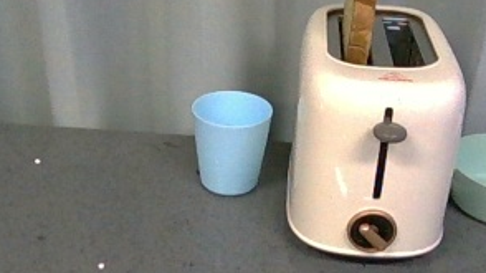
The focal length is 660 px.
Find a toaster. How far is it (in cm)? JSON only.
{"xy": [379, 123], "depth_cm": 47.9}
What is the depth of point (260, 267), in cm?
55.9
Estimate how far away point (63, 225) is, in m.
0.602
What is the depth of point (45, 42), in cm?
71.1
